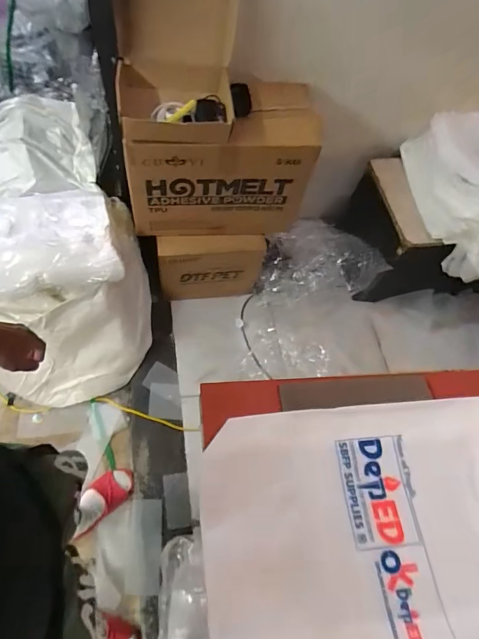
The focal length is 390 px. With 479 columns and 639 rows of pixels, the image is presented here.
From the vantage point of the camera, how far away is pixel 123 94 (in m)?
1.035

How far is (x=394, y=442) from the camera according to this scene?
1.845 ft

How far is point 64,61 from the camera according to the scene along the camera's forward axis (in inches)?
62.76

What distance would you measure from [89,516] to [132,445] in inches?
9.66

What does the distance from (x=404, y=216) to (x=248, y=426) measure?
109.3 centimetres

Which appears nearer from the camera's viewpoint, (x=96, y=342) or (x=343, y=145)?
(x=96, y=342)

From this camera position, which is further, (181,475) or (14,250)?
(181,475)

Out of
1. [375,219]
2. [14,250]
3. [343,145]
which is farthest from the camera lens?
[375,219]

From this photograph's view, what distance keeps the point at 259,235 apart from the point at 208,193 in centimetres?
28.4

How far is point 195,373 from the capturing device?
1.466 metres

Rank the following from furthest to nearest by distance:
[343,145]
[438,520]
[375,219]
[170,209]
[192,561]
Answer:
1. [375,219]
2. [343,145]
3. [170,209]
4. [192,561]
5. [438,520]

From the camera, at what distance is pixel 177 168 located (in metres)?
1.042

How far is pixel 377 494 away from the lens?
538 mm

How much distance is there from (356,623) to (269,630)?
0.329 feet

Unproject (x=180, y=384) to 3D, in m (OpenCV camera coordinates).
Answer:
(-0.224, 0.241, 1.453)

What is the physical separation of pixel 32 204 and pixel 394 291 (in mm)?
1352

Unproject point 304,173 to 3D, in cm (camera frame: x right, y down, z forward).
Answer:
(18.5, -42.6, 113.2)

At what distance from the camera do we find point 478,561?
0.518m

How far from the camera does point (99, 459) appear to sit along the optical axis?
133.5 cm

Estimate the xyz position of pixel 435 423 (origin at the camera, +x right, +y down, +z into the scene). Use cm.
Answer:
(27.2, 14.4, 57.3)

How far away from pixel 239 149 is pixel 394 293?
89.8 cm

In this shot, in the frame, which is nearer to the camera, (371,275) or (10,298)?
(10,298)

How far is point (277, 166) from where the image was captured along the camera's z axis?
1.095 meters
